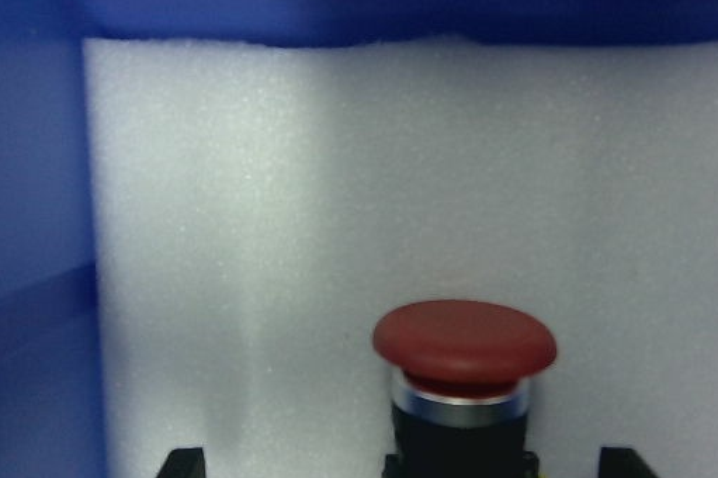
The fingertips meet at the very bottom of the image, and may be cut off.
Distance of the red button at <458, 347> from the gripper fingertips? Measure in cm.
4.6
